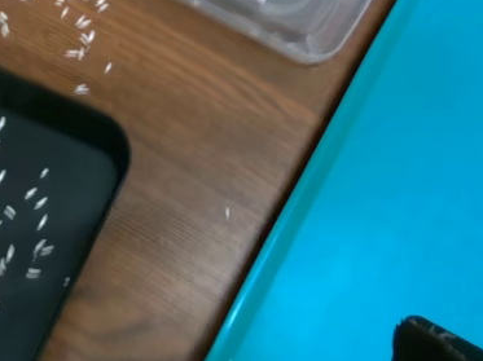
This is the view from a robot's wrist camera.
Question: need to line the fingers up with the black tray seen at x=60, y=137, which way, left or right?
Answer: Going by the photo, left.

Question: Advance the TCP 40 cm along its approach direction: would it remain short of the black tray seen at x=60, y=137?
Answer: No.

